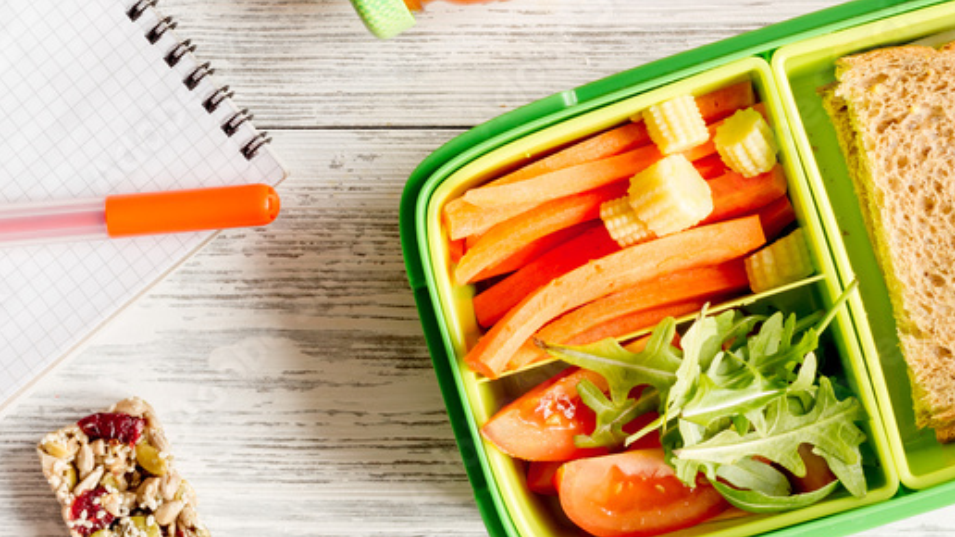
Give me the range from the camera to the carrot stick at x=609, y=284. -> 456 millimeters
What is the distance between the camera and the orange marker at x=41, y=223? -> 484 millimeters
Depth estimate for the point at x=796, y=493, please. -> 465 millimeters
How much distance separates the camera from the point at x=458, y=358? -> 453 millimeters
